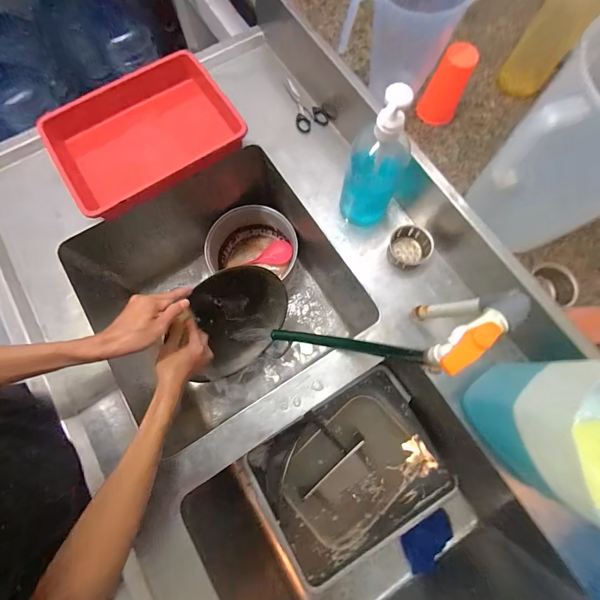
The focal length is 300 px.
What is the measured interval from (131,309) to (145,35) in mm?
1713

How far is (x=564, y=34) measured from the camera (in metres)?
0.518

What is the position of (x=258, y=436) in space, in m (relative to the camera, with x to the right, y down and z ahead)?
(-0.068, 0.223, 0.487)

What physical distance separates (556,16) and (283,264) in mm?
716

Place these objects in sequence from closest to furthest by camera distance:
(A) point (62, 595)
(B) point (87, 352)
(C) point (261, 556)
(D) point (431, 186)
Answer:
(A) point (62, 595) → (B) point (87, 352) → (D) point (431, 186) → (C) point (261, 556)

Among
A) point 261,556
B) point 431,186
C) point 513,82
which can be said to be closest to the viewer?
point 431,186

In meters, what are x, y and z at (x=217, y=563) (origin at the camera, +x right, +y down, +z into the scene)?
(-0.185, 0.591, 0.668)

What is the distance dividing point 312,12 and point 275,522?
110.0 cm

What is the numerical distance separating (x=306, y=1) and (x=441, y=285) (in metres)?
0.724

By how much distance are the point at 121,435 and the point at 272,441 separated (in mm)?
300

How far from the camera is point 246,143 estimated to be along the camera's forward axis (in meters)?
0.639

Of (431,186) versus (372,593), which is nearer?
(431,186)

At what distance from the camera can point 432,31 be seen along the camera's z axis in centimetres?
50.2

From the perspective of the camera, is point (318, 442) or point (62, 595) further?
point (318, 442)

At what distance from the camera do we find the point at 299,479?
0.640 m

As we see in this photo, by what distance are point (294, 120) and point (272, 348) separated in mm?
525

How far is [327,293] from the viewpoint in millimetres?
869

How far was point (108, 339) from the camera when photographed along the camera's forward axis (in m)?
0.412

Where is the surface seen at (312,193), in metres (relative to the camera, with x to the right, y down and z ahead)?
(0.025, -0.218, 0.610)

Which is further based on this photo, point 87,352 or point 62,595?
point 87,352

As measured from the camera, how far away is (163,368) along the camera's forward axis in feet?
1.571

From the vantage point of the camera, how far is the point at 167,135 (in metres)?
0.666

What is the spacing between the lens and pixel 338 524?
620 mm
